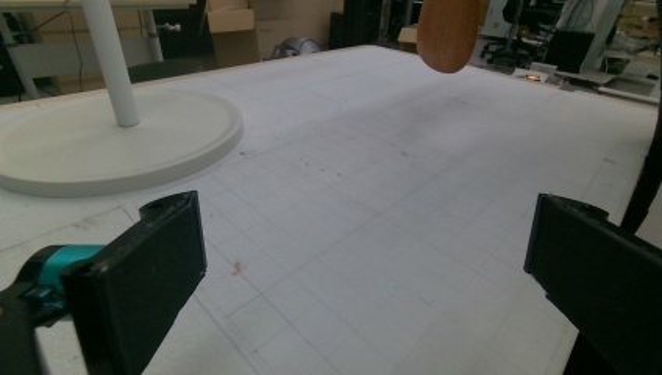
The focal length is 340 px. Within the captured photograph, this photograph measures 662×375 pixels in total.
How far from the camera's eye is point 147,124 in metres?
0.319

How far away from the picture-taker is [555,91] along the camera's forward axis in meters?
0.527

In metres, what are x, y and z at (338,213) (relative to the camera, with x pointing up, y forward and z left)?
(-0.018, 0.237, -0.005)

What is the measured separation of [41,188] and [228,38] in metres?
2.161

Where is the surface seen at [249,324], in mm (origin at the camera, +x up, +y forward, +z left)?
(-65, 161, 39)

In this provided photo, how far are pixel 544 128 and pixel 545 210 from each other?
38.2 cm

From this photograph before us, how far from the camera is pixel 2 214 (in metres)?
0.217

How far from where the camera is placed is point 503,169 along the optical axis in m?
0.303

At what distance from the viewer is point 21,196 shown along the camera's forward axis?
0.235 metres

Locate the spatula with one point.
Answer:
(448, 32)

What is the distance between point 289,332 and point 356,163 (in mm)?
171

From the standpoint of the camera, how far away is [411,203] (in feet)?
0.824

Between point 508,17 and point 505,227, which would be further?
point 508,17

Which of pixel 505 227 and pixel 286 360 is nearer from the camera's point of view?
pixel 286 360

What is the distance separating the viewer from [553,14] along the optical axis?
3.156m

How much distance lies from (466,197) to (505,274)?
7.8 centimetres

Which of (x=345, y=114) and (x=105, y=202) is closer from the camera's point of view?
(x=105, y=202)

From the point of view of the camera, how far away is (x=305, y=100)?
0.426 m
